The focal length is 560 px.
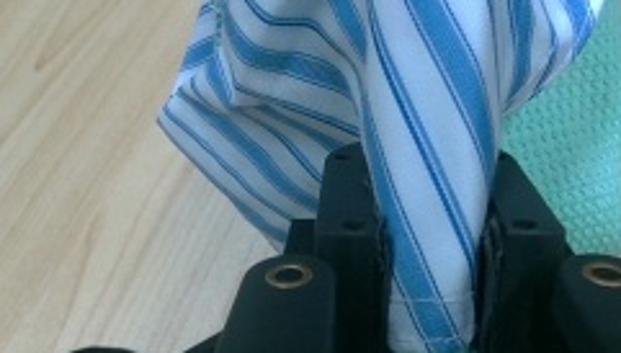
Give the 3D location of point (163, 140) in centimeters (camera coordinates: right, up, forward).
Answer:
(-5.5, 1.3, 22.0)

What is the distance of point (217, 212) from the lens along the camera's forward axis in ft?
0.673

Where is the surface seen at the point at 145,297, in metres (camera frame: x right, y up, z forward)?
(-0.056, -0.042, 0.200)

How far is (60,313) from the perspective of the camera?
0.205 m

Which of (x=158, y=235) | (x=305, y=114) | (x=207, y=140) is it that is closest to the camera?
(x=305, y=114)

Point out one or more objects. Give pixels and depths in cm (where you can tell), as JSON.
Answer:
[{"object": "striped cloth", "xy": [434, 55], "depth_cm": 8.0}, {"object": "green cloth", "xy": [578, 148]}]

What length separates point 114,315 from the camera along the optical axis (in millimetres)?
200

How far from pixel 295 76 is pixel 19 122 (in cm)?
17.1

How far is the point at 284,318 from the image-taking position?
6.9 cm

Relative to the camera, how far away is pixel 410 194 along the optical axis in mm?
83

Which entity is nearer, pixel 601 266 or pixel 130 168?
pixel 601 266

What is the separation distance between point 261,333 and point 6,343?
0.578ft

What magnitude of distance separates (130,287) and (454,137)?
0.154 m

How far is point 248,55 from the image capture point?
4.23 inches

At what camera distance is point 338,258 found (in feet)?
0.265

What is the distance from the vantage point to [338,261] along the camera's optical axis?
0.081 meters

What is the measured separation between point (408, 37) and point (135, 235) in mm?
155

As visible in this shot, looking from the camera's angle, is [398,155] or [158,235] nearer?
[398,155]
